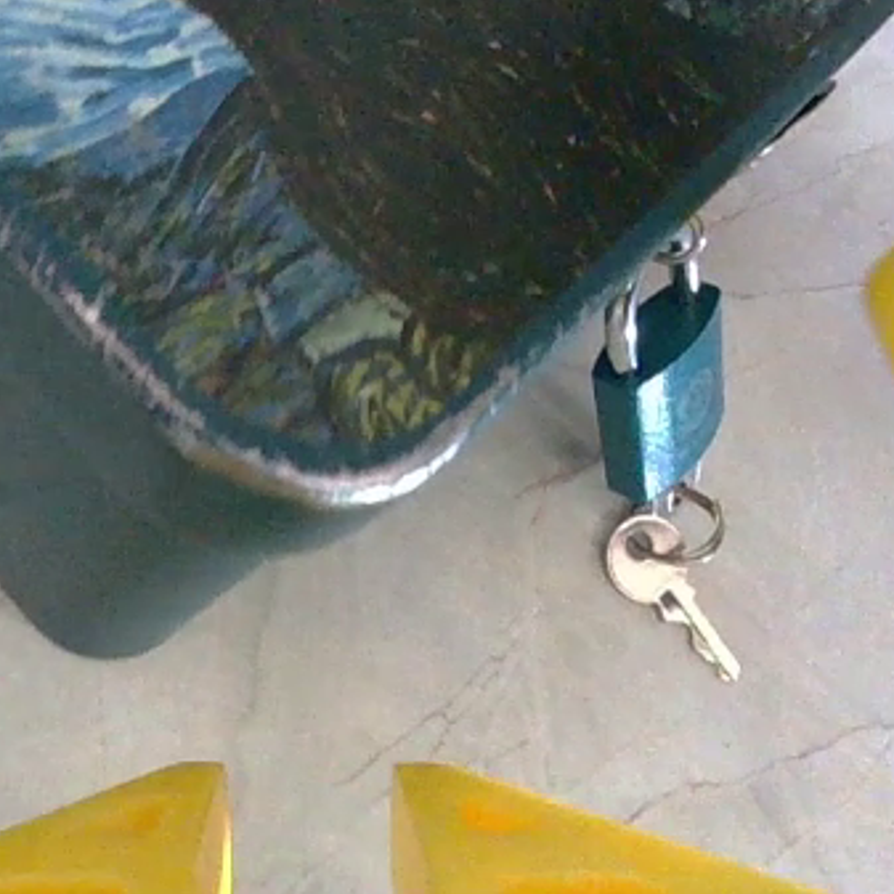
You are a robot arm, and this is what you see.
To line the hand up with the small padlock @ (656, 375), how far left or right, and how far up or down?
4.9 cm right and 1.4 cm up, roughly.

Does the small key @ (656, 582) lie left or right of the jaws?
Easy: right.

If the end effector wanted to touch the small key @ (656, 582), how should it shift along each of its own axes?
Shift 5.7 cm right, 2.5 cm down and 7.3 cm forward.

